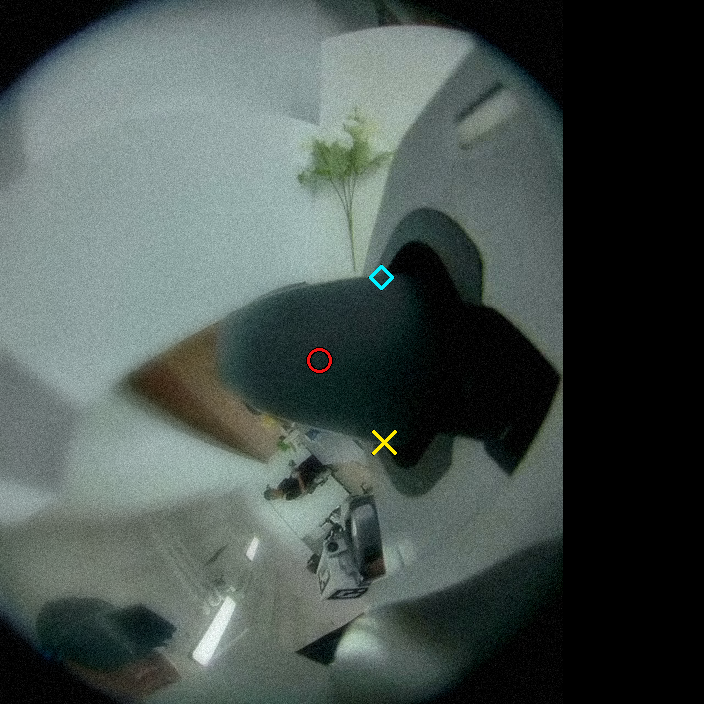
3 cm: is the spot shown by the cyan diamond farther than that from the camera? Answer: Yes
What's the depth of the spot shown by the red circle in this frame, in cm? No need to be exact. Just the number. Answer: 7
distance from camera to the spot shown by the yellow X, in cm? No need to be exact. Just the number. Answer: 6
